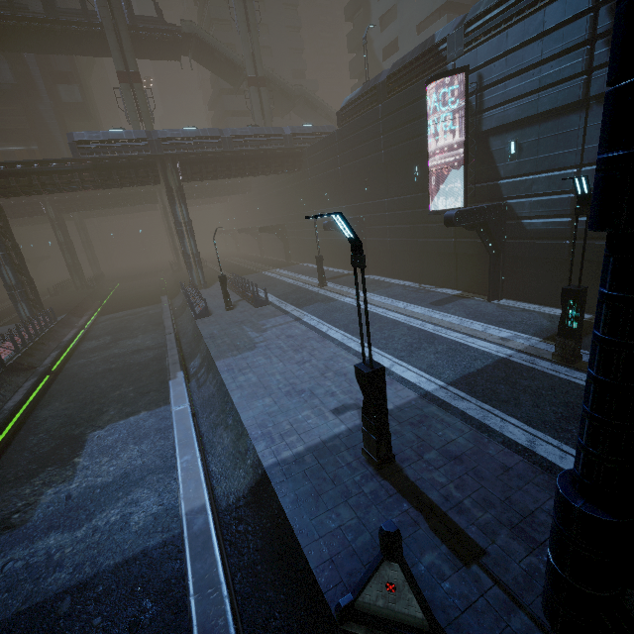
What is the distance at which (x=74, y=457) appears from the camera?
10.9m

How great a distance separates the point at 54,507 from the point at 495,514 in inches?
440

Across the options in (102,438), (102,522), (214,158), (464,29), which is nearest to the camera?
(102,522)

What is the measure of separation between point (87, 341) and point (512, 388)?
27258mm

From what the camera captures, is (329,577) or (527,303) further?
(527,303)

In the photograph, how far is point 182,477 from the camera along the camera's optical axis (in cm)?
828

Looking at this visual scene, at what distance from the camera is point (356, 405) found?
965cm

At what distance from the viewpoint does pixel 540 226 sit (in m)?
14.3

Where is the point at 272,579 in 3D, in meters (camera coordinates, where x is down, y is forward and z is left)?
(4.99, 6.04, 0.84)

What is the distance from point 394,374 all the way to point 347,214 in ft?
66.5

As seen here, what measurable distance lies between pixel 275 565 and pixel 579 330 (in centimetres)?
1058

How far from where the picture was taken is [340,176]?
1085 inches

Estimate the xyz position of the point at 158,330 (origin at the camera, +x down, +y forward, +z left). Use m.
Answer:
(1.01, 24.03, 11.98)

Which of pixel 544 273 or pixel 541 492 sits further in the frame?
pixel 544 273

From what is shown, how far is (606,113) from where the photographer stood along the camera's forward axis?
1475 mm

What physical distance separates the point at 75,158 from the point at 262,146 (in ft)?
49.5

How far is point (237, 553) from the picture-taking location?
22.5 ft

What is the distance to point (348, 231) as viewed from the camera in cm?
566

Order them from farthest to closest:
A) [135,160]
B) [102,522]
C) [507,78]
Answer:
[135,160]
[507,78]
[102,522]

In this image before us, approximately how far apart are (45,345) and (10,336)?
11.4 feet

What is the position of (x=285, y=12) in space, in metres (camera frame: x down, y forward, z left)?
(-49.88, 51.91, 5.11)

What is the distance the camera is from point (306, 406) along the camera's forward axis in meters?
9.95

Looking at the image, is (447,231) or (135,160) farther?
(135,160)
